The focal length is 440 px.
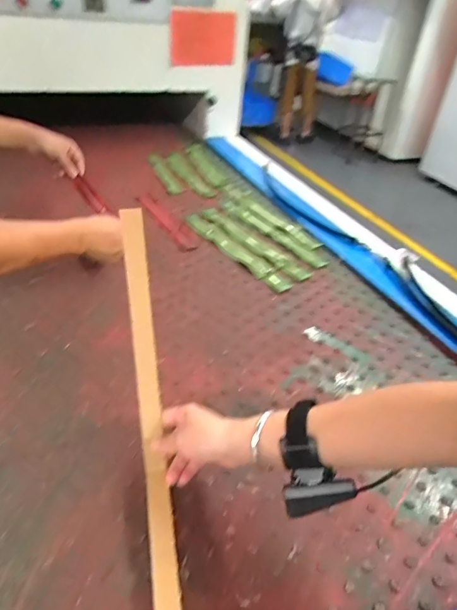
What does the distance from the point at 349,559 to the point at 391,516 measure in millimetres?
74

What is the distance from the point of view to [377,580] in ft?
1.435

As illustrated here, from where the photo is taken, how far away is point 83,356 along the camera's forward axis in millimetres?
657

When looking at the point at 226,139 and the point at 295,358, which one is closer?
the point at 295,358

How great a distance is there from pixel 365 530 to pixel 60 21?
131.6 centimetres

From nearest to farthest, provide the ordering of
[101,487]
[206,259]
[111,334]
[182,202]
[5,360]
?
[101,487] → [5,360] → [111,334] → [206,259] → [182,202]

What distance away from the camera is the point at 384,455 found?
1.230 feet

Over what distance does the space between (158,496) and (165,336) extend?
0.274 meters

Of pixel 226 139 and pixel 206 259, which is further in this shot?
pixel 226 139

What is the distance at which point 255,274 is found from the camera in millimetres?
882

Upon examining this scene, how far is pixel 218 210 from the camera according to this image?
1.091m

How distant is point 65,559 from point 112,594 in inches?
2.35

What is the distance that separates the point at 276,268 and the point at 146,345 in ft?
1.432

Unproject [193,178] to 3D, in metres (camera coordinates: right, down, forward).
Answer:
(-0.104, -0.374, 1.288)

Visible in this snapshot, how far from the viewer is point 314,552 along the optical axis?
45.4 centimetres

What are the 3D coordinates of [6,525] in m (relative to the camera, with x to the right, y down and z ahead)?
(-0.228, 0.226, 0.447)

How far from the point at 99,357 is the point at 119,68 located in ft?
3.309

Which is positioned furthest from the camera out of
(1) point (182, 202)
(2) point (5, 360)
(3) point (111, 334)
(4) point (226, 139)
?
(4) point (226, 139)

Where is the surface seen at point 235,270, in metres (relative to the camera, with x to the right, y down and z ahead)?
(0.013, -0.069, 0.874)

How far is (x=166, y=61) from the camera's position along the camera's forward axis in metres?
1.294

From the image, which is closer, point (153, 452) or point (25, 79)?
point (153, 452)

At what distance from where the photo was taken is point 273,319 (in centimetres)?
74.5

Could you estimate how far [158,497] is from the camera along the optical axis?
464 mm
